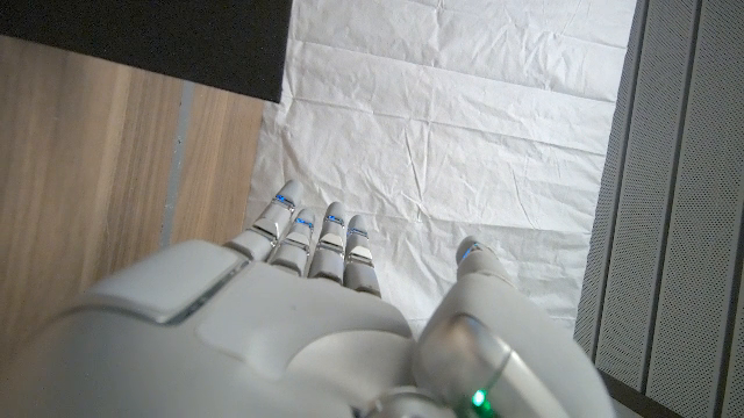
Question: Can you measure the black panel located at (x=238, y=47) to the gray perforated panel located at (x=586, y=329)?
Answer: 178.5 cm

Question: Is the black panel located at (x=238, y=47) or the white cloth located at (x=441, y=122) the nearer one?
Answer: the black panel

